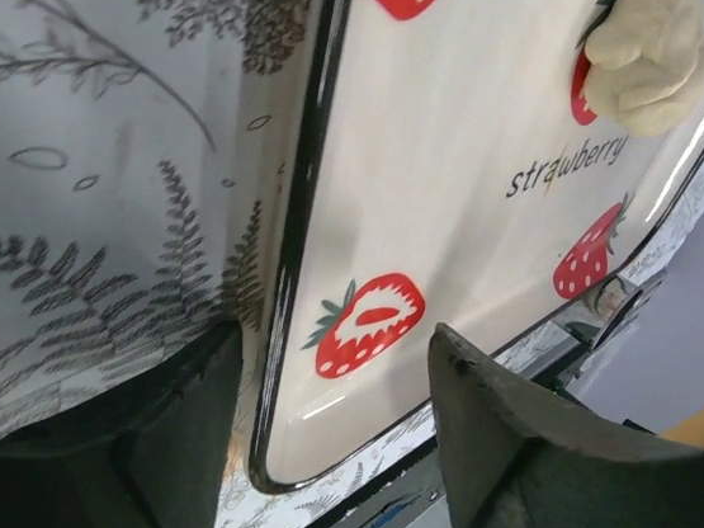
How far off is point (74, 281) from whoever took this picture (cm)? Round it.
11 centimetres.
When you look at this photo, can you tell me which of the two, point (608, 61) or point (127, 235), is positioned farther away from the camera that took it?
Point (608, 61).
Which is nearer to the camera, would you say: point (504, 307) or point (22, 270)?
Point (22, 270).
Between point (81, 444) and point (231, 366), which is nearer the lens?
Point (81, 444).
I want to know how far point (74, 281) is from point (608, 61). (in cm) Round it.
18 centimetres.
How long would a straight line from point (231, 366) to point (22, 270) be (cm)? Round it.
5 centimetres.
